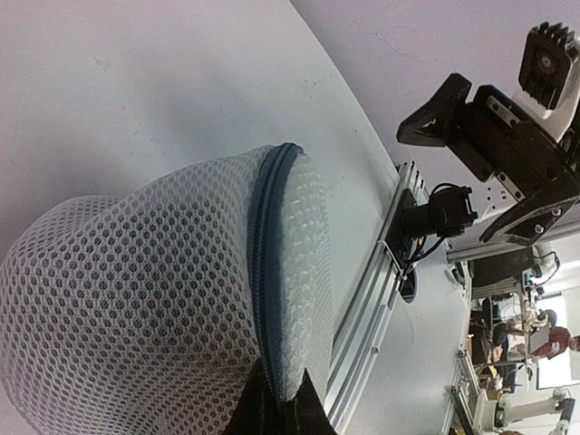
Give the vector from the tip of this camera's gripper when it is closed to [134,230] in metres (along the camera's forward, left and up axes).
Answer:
(0.032, 0.064, 0.045)

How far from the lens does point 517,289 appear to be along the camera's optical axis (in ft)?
7.354

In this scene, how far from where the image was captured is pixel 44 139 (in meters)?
0.202

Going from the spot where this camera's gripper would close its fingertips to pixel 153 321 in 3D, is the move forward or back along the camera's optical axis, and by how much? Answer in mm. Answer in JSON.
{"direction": "forward", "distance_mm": 30}

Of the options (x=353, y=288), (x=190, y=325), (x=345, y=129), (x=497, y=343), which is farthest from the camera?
(x=497, y=343)

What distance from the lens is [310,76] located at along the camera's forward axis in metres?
0.520

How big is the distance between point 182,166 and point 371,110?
0.525m

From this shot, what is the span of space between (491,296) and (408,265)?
288.0 cm

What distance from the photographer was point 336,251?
17.31 inches

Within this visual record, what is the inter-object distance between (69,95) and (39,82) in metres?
0.034

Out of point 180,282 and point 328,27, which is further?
point 328,27

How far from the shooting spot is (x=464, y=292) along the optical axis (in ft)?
2.921

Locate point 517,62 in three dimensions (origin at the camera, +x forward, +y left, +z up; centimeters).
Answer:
(45.1, -47.6, 30.4)

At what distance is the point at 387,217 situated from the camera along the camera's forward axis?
1.918ft

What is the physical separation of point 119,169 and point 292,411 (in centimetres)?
25.1

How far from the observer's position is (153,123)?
28.2 cm

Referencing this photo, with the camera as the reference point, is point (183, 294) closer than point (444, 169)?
Yes

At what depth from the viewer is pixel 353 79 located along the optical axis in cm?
65.1

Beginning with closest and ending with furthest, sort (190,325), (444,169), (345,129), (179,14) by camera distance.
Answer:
1. (190,325)
2. (179,14)
3. (345,129)
4. (444,169)

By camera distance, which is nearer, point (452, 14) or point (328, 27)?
point (452, 14)

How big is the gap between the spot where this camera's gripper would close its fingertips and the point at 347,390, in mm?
344

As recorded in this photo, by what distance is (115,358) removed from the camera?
0.407ft

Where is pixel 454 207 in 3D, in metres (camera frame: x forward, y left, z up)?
(0.489, -0.302, 0.009)

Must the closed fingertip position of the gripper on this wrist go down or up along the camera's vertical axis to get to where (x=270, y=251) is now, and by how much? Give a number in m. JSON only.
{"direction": "up", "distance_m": 0.042}

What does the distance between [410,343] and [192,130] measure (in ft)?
1.735

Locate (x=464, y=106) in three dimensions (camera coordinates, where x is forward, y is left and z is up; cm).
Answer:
(21.2, -14.8, 8.7)

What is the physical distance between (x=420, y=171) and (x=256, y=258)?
2.413ft
